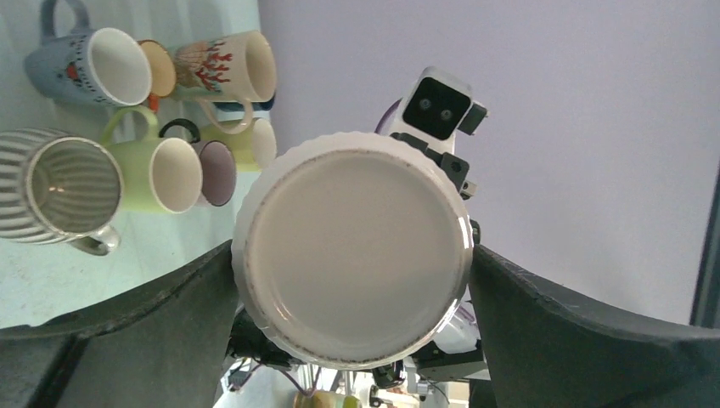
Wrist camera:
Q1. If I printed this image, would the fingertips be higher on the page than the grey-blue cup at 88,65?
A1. No.

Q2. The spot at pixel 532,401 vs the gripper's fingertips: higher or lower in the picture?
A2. In the picture, the spot at pixel 532,401 appears lower than the gripper's fingertips.

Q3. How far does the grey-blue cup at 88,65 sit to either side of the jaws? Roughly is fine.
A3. Maybe 0.23 metres left.

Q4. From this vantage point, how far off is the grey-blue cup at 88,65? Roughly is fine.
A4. Around 0.31 metres.

